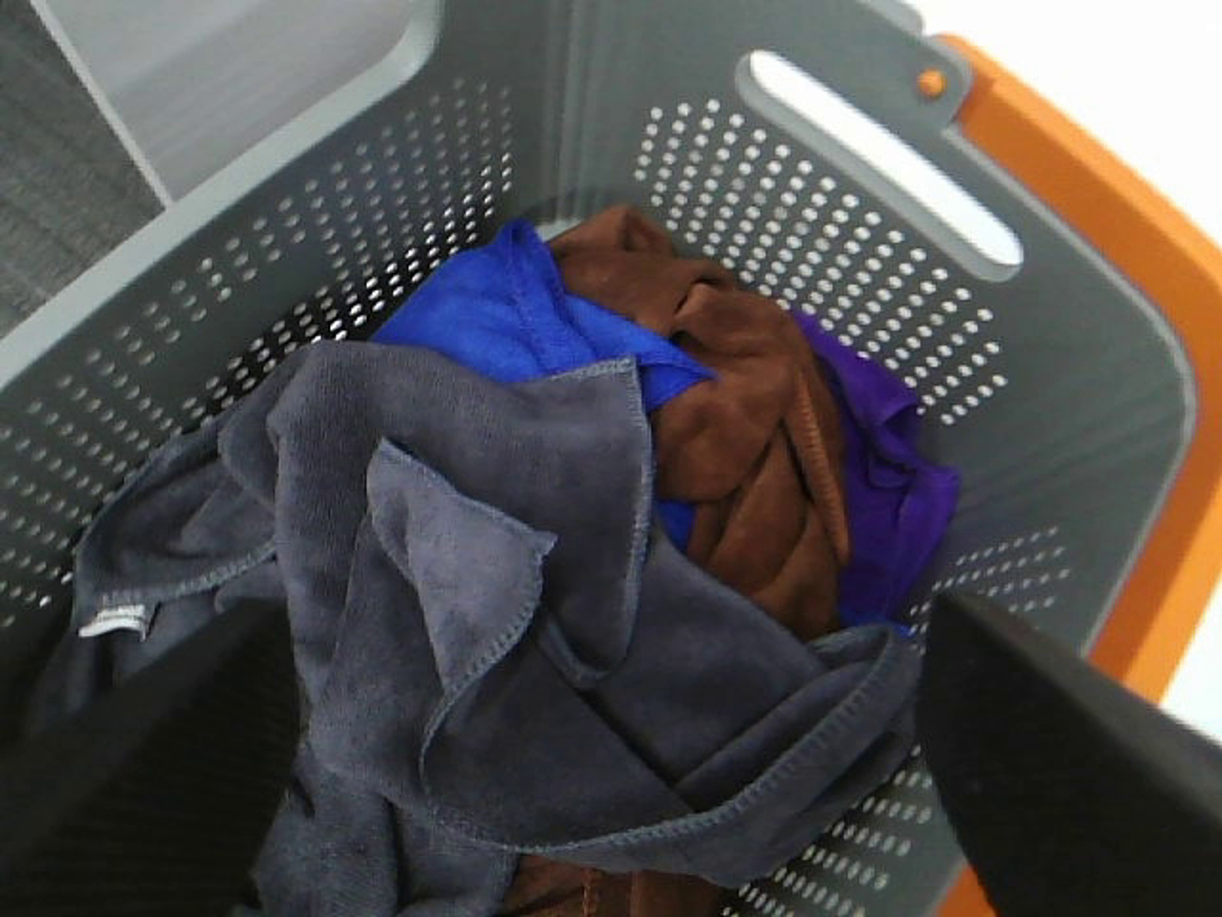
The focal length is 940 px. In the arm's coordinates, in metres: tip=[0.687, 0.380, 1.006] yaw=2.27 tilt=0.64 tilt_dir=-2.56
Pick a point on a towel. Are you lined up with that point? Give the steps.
Towel: at (518, 631)
Where the gripper would land if lowered vertically: (539, 675)
Offset right in the picture: about -0.008 m
Offset up in the picture: about 0.011 m
Picture right, in the arm's axes = (cos(yaw), sin(yaw)) = (cos(2.27), sin(2.27)) = (-0.644, 0.765)
Picture up, in the arm's axes = (-sin(yaw), cos(yaw)) = (-0.765, -0.644)
Move = offset right * picture right + offset up * picture up = -0.008 * (-0.644, 0.765) + 0.011 * (-0.765, -0.644) = (-0.003, -0.013) m
Goal = tip + move = (0.687, 0.380) + (-0.003, -0.013) = (0.684, 0.367) m
Length of the move = sqrt((-0.003)^2 + (-0.013)^2) = 0.013 m
Lined up (within 0.02 m)? 0.013 < 0.02, so yes
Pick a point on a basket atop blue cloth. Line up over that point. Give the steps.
Basket atop blue cloth: at (497, 316)
Where the gripper would land if lowered vertically: (539, 675)
Offset right in the picture: about -0.020 m
Offset up in the picture: about 0.130 m
Picture right, in the arm's axes = (cos(yaw), sin(yaw)) = (cos(2.27), sin(2.27)) = (-0.644, 0.765)
Picture up, in the arm's axes = (-sin(yaw), cos(yaw)) = (-0.765, -0.644)
Move = offset right * picture right + offset up * picture up = -0.020 * (-0.644, 0.765) + 0.130 * (-0.765, -0.644) = (-0.087, -0.099) m
Goal = tip + move = (0.687, 0.380) + (-0.087, -0.099) = (0.600, 0.281) m
Length of the move = sqrt((-0.087)^2 + (-0.099)^2) = 0.132 m
Lined up before the move (within 0.02 m)? 0.132 >= 0.02, so no
